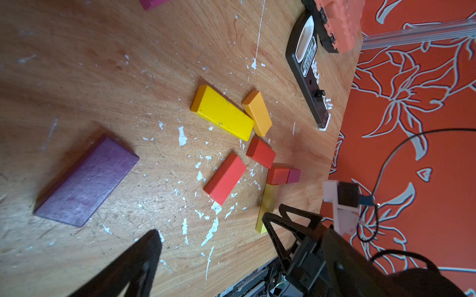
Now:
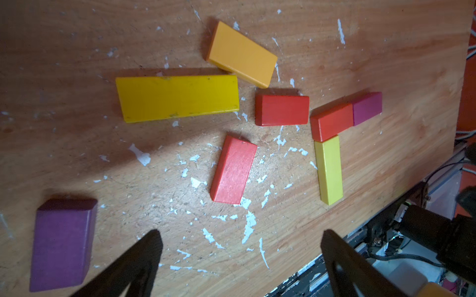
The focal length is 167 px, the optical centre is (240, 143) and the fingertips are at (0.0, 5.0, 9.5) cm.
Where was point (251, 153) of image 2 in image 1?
[241, 171]
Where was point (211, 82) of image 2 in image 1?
[243, 117]
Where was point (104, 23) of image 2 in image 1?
[210, 52]
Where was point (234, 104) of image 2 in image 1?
[247, 136]
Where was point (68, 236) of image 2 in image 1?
[111, 172]
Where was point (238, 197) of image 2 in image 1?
[222, 200]
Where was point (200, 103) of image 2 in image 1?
[234, 125]
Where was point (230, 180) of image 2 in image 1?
[223, 185]
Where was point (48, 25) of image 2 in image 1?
[186, 33]
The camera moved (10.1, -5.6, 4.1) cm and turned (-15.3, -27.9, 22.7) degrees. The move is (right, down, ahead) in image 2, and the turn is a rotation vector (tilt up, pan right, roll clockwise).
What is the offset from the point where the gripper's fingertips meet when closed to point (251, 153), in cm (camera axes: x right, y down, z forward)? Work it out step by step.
Match in image 1: (241, 171)
Lens distortion: small
With the camera's turn undone = (241, 171) rotated by (15.3, 27.9, -22.7) degrees = (331, 106)
Parallax in x = 331 − 251 = 80 px
Pixels from centre = 331 − 240 = 91 px
Depth = (focal length × move right − pixels from centre × move ahead) / parallax = (167 × 10.1 − 91 × 4.1) / 80 = (1686.7 − 373.1) / 80 = 1313.6 / 80 = 16.4 cm
Right of the camera = (x − centre x) × depth / focal length = (251 − 240) × 16.4 / 167 = 1.1 cm
Down from the camera = (y − centre y) × depth / focal length = (153 − 143) × 16.4 / 167 = 1.0 cm
Offset = (right, down, depth) − fingertips = (1.1, 1.0, 16.4) − (0.0, 5.0, 9.5) = (1.1, -4.0, 6.9) cm
Between the fingers? no
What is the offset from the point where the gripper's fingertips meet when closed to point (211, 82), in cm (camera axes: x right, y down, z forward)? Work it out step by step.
Match in image 1: (243, 117)
Lens distortion: small
With the camera's turn undone = (243, 117) rotated by (15.3, 27.9, -22.7) degrees = (311, 44)
Parallax in x = 311 − 211 = 100 px
Pixels from centre = 311 − 240 = 71 px
Depth = (focal length × move right − pixels from centre × move ahead) / parallax = (167 × 10.1 − 71 × 4.1) / 100 = (1686.7 − 291.1) / 100 = 1395.6 / 100 = 14.0 cm
Right of the camera ≈ -2.5 cm
Down from the camera ≈ -4.8 cm
Offset = (right, down, depth) − fingertips = (-2.5, -4.8, 14.0) − (0.0, 5.0, 9.5) = (-2.5, -9.8, 4.5) cm
Between the fingers? no
